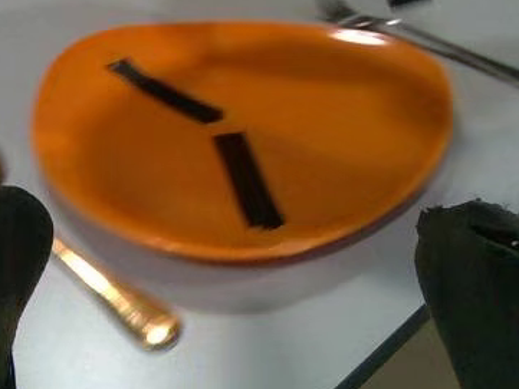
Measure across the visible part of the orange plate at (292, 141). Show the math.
Real size ≈ 20.5 cm
Edge pixels: (35, 141), (447, 141)
Size in the image = 447 - 35 = 412 px
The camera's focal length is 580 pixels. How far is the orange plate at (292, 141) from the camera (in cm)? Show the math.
Depth = focal length · real size / size in the image = 580 · 20.5 / 412 = 28.9 cm
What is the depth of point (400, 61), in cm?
34.4
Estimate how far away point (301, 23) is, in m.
0.389
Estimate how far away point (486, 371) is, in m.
0.080
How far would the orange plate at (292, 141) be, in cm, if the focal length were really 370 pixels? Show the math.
Depth = focal length · real size / size in the image = 370 · 20.5 / 412 = 18.4 cm
